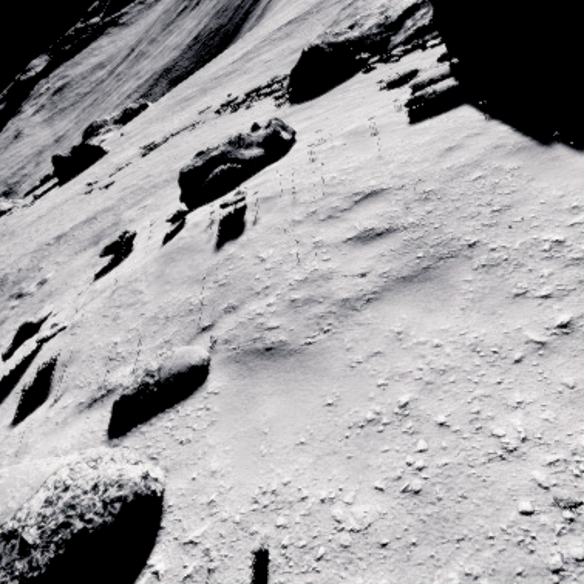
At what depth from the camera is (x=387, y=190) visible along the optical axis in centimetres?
671

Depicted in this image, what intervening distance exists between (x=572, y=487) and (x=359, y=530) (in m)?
1.30

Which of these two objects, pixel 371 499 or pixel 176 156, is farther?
pixel 176 156

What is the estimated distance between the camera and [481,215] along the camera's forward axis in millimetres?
5329

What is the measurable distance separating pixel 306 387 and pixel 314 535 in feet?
4.23

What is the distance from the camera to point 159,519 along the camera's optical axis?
415 cm

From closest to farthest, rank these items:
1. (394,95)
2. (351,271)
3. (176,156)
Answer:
(351,271)
(394,95)
(176,156)

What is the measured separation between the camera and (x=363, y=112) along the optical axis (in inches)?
447

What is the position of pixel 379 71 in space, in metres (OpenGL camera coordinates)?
(3.35, 8.48, -18.05)

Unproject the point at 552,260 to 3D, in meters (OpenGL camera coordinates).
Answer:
(2.33, 0.30, -4.37)

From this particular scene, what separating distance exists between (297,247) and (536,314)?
326cm

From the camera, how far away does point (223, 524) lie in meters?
3.84

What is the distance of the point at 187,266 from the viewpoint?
7873 mm

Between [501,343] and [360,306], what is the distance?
1.47m

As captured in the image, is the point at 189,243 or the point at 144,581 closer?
the point at 144,581

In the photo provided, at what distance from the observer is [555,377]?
3.50m

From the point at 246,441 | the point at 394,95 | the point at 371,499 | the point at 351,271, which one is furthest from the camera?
the point at 394,95

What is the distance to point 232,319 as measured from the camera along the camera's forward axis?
5.97 m

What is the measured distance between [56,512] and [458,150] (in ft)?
20.2

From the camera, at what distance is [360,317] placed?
488cm

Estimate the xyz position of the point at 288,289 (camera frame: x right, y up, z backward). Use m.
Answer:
(-0.04, 0.06, -5.82)

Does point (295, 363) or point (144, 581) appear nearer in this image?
point (144, 581)

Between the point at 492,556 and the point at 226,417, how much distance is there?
97.8 inches
